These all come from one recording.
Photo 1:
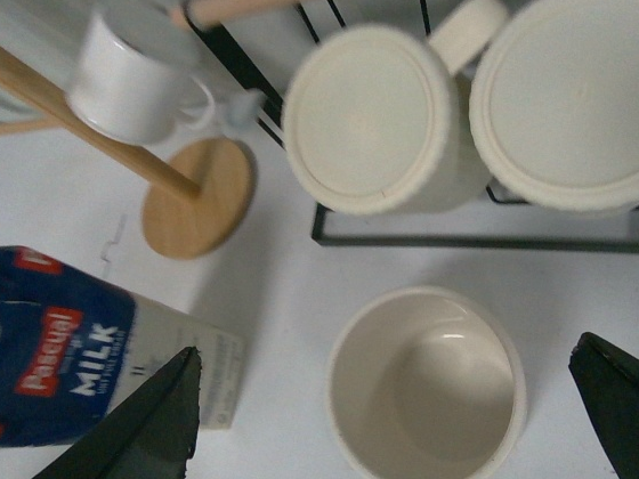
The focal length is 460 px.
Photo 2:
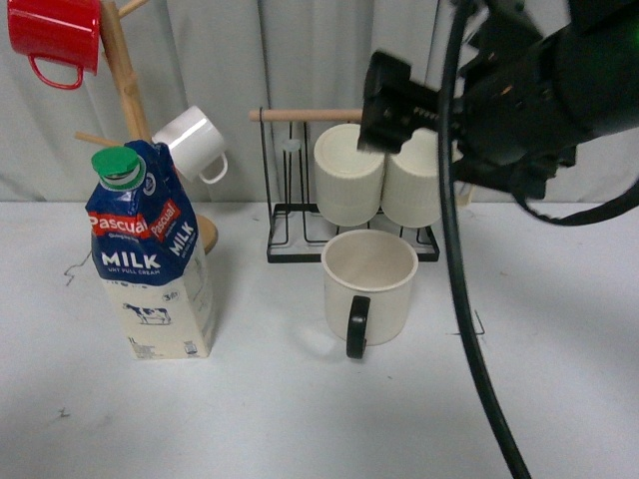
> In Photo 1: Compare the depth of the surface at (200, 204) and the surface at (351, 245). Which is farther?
the surface at (200, 204)
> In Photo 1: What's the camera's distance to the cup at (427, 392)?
roughly 27.6cm
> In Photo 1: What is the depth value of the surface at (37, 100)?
roughly 31.2cm
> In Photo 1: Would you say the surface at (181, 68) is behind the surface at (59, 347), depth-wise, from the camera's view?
yes
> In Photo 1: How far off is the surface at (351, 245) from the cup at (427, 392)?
roughly 11.7cm
